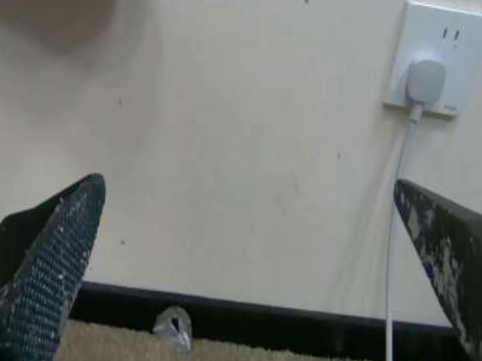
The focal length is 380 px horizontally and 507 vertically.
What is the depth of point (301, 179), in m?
0.56
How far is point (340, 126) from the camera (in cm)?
53.4
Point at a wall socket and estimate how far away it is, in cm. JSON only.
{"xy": [462, 60], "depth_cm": 49.6}
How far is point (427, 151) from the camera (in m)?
0.55
